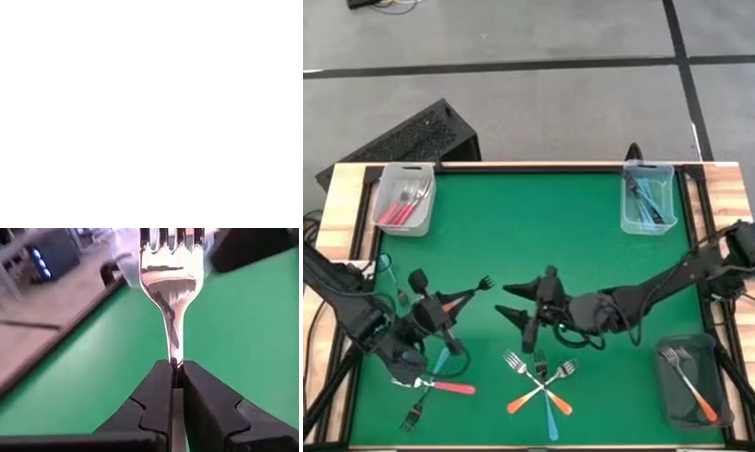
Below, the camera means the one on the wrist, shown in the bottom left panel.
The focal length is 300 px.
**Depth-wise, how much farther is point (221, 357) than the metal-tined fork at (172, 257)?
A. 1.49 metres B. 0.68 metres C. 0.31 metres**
C

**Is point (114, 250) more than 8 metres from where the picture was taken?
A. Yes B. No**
B

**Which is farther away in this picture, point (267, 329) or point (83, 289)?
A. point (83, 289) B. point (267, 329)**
A

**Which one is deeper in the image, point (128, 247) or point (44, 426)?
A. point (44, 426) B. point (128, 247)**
B

